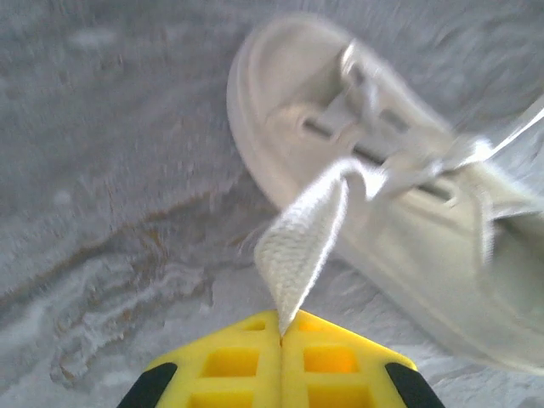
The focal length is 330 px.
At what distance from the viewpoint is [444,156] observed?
0.15 m

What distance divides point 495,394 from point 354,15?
0.889 feet

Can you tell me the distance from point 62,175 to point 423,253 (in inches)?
8.59

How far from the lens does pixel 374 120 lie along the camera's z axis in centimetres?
16.4

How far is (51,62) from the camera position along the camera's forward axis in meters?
0.23

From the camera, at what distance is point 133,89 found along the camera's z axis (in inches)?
8.91

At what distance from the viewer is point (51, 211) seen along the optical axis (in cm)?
20.9

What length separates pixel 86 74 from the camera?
227mm

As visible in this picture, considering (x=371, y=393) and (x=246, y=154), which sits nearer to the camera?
(x=371, y=393)

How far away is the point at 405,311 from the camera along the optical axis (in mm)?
206

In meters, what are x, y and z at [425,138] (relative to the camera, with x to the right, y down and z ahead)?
(0.070, -0.031, 0.156)

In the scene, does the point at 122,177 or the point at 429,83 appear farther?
the point at 429,83

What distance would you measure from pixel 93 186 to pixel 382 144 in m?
0.18

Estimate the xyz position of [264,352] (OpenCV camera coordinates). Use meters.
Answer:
(-0.002, 0.030, 0.068)

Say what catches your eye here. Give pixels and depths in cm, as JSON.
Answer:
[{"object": "shoe", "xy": [400, 238], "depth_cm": 15.5}]

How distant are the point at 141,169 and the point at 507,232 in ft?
0.68

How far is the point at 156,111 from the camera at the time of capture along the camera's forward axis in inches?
8.83
